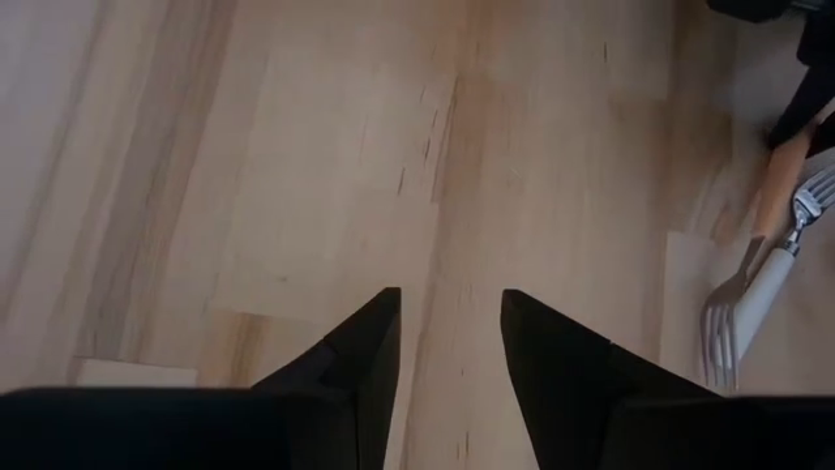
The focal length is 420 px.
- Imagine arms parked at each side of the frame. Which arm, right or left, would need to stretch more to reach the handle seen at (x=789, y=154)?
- left
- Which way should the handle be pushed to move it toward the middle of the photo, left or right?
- left
